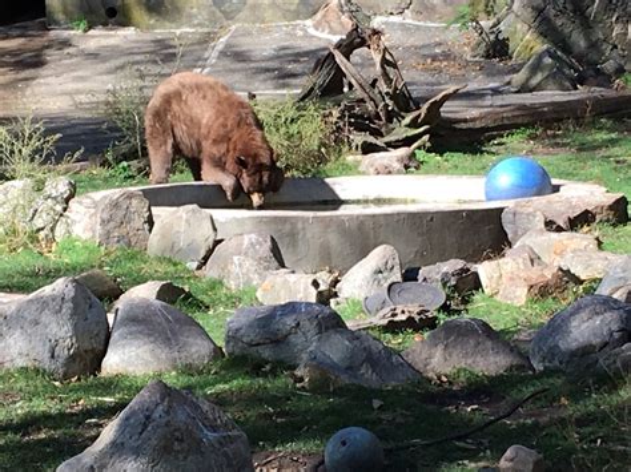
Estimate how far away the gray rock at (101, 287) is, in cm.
1801.6
